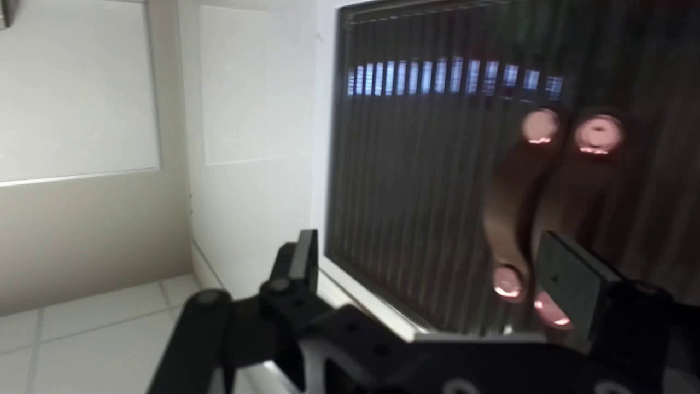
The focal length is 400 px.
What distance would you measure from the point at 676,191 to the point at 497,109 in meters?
0.083

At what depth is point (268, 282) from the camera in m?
0.117

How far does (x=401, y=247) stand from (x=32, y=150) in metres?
2.257

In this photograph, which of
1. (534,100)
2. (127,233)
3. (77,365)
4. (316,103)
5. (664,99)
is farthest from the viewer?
(127,233)

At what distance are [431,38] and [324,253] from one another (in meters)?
0.204

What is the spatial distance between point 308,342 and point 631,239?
13.5cm

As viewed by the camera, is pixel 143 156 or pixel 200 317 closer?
pixel 200 317

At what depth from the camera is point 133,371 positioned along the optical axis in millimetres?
1776

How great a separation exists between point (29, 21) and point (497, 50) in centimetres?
230.4

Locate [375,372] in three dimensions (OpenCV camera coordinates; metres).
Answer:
(0.005, 0.035, 0.079)

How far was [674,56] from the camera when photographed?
14.1cm

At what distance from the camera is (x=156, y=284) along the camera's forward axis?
7.607 ft

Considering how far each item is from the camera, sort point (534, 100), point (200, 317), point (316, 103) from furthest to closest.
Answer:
point (316, 103), point (534, 100), point (200, 317)

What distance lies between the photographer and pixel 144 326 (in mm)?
2019

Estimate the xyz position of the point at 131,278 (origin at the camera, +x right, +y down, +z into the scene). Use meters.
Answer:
(-1.232, 0.463, 2.268)

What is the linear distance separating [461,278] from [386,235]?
0.070 meters

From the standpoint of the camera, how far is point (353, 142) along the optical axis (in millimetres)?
308

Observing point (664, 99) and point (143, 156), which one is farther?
point (143, 156)

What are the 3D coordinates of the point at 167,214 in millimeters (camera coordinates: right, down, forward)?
(-1035, 101, 2276)

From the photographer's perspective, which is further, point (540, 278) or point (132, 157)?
point (132, 157)

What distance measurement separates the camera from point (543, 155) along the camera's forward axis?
0.567 feet

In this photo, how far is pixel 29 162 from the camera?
6.255ft

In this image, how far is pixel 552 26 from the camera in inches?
6.83
